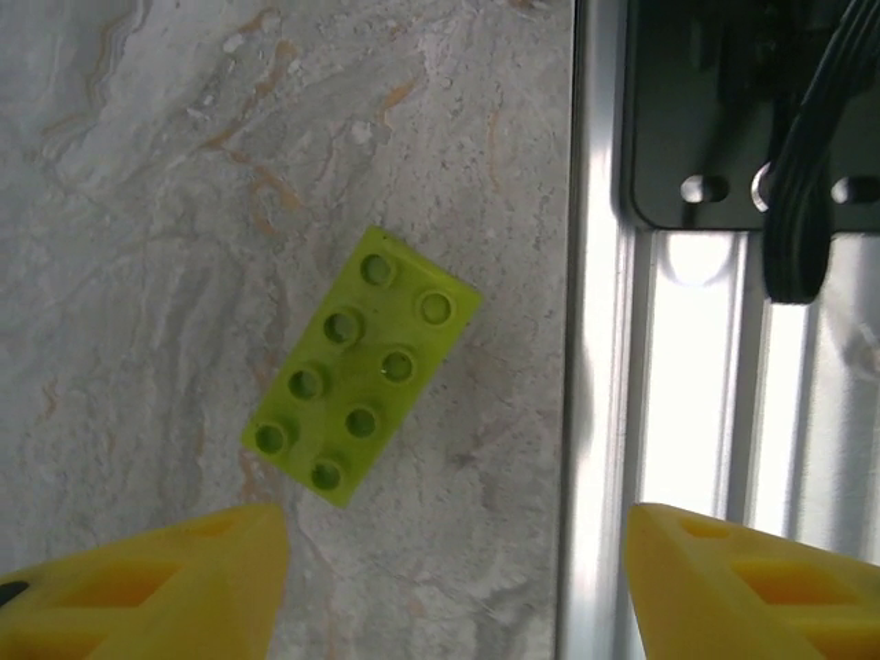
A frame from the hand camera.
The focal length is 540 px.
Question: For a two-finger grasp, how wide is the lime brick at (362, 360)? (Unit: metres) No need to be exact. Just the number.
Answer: 0.03

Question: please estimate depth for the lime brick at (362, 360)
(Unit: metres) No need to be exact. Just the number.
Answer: 0.13

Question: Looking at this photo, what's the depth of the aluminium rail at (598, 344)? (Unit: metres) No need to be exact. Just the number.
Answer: 0.14

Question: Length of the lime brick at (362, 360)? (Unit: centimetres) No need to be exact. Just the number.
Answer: 6

